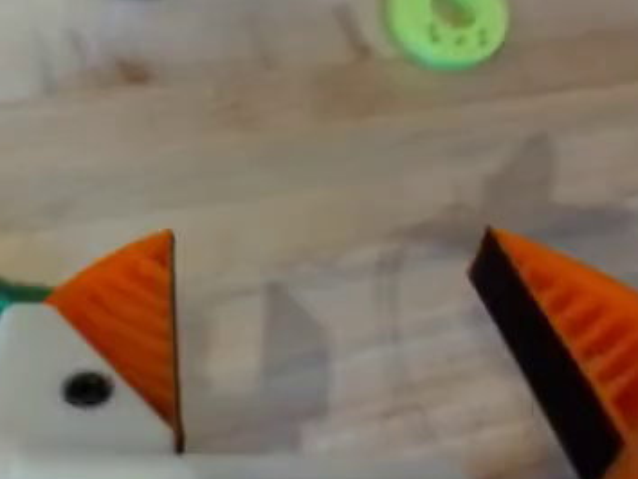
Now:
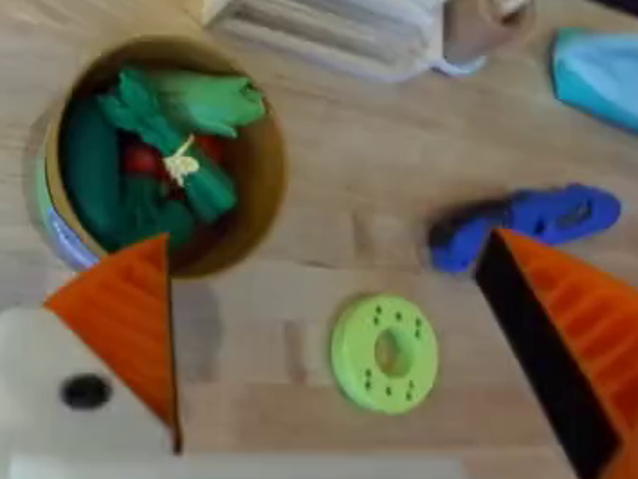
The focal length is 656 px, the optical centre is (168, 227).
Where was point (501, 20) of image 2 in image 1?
out of view
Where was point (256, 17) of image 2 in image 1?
out of view
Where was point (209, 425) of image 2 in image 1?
[283, 109]
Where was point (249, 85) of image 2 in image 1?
out of view
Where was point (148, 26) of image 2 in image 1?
out of view
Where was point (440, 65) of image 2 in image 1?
out of view
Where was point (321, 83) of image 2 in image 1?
out of view
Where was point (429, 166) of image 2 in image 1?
out of view
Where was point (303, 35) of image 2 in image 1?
out of view
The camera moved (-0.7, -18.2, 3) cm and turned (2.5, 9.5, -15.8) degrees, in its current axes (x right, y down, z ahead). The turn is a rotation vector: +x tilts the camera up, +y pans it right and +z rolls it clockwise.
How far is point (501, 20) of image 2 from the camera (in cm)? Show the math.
In image 1: out of view, so can't triangulate
Depth ~ 52.6 cm
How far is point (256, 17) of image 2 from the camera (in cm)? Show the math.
In image 1: out of view, so can't triangulate
Depth ~ 49.1 cm
